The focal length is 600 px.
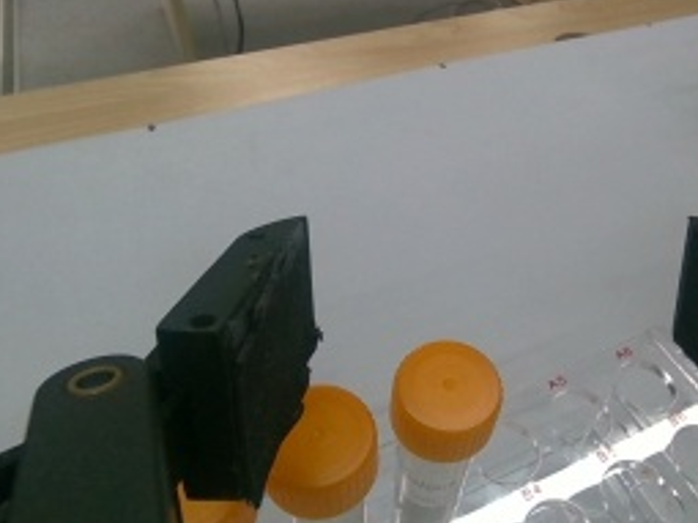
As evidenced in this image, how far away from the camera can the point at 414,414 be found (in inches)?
4.20

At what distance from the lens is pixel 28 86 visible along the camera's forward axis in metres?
1.670

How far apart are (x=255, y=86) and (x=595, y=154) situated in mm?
246

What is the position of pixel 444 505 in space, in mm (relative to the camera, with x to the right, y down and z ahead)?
(22, 55, 133)

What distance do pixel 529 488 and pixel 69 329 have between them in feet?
0.687

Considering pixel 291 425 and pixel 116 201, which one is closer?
pixel 291 425

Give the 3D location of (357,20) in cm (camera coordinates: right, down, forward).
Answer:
(3.1, -78.7, 193.8)

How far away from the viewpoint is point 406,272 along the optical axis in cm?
29.0

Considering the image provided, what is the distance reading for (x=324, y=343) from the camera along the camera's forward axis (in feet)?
0.866

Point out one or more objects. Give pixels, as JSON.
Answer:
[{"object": "clear rack", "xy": [622, 466]}]

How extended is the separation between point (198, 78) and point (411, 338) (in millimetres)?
287

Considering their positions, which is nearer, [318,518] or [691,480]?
[318,518]

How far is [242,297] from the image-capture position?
0.242 ft

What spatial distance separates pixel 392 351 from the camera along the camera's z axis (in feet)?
0.850

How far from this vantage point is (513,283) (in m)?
0.282

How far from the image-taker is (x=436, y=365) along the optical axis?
11.3 cm

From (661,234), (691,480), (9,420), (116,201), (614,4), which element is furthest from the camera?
(614,4)

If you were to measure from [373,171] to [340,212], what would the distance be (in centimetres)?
3.9
